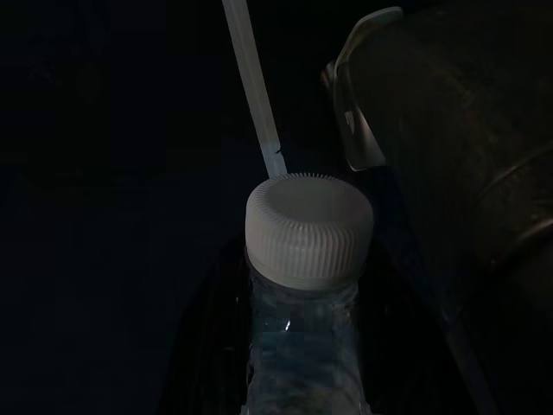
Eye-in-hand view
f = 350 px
Operator: Is the white ribbed cap's width under 0.04 m? Reply YES or NO.
Robot: YES
